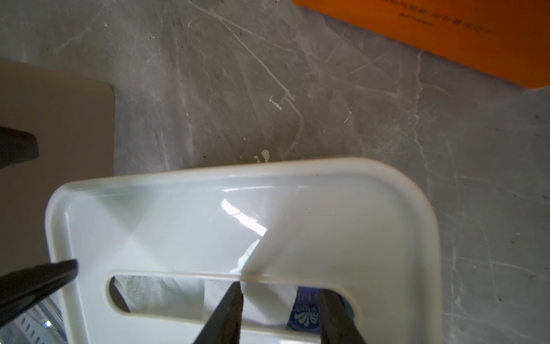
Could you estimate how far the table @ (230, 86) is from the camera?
That's 17.4 cm.
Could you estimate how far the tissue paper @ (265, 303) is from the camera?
That's 10.6 cm.
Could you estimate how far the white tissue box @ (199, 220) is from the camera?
That's 10.5 cm.
